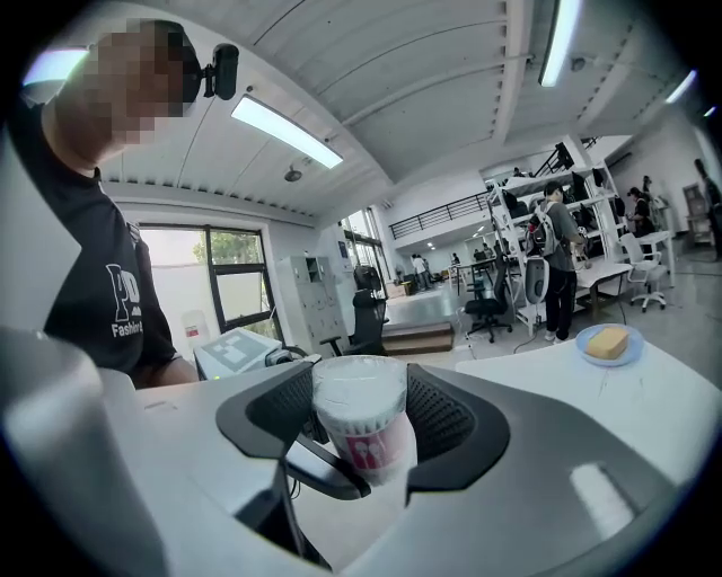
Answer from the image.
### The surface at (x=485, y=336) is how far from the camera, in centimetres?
~205 centimetres

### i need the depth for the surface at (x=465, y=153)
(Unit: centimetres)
~212 centimetres

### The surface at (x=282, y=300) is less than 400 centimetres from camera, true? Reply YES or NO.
YES

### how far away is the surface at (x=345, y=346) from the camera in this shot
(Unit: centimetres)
~304 centimetres

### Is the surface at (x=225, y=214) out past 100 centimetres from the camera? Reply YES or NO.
YES

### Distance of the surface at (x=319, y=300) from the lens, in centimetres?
~275 centimetres

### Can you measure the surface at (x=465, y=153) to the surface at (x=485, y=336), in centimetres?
~285 centimetres

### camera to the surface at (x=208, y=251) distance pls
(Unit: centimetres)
~192 centimetres

